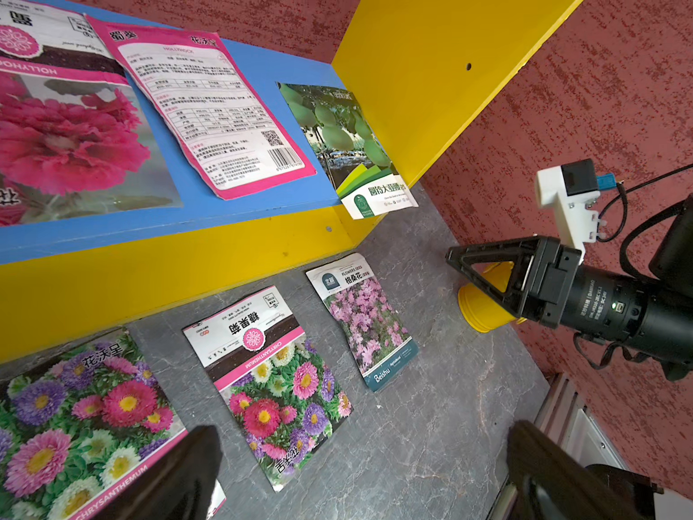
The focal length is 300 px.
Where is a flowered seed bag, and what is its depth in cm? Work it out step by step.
Pixel: (382, 344)
Opposite edges: (334, 261), (396, 373)
Size in the image = sqrt((396 - 334)^2 + (373 - 261)^2) = 128 px
Actual size ≈ 17.1 cm
Depth = focal length * actual size / size in the image = 300 * 17.1 / 128 = 40.1 cm
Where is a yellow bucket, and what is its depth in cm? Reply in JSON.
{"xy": [486, 316], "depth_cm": 53.3}
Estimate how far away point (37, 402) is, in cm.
22.8
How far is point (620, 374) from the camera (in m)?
0.580
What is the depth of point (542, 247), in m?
0.238
